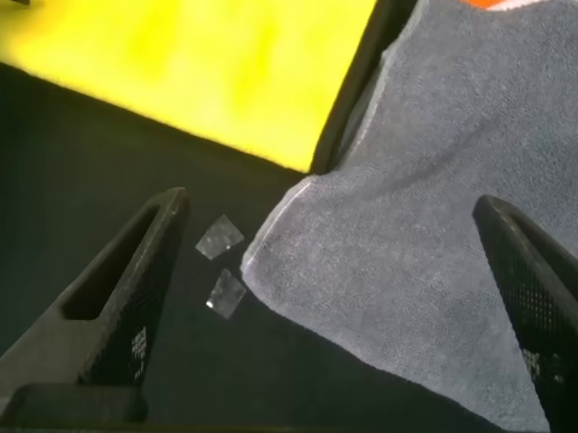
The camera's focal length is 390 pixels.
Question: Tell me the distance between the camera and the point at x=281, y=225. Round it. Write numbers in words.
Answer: Twenty-four centimetres

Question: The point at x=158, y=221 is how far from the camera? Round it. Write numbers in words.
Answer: Eleven centimetres

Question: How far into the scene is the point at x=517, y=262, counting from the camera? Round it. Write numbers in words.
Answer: Ten centimetres

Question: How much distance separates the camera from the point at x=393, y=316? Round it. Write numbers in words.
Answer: Twenty-four centimetres

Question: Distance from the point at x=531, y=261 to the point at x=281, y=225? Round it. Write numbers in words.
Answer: Sixteen centimetres

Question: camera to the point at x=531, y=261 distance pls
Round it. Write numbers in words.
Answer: Nine centimetres

